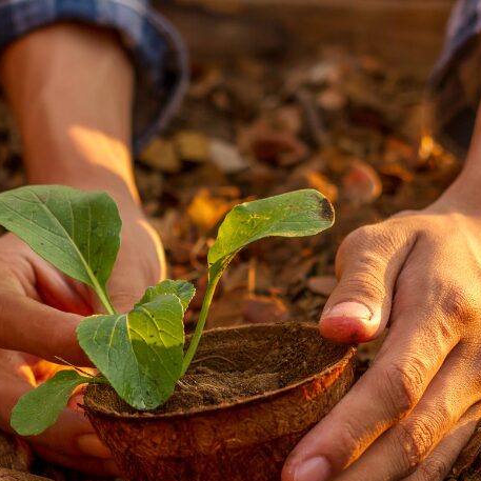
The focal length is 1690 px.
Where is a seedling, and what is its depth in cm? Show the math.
Pixel: (159, 309)
Endpoints: (14, 407), (326, 199)
Size in the image = sqrt((326 - 14)**2 + (407 - 199)**2) = 375 px
Real size ~ 11.6 cm
Distance from the camera = focal length * real size / size in the image = 1690 * 11.6 / 375 = 52.3 cm
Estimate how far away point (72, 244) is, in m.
0.541
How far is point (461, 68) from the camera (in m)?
0.736
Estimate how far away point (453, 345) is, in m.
0.560
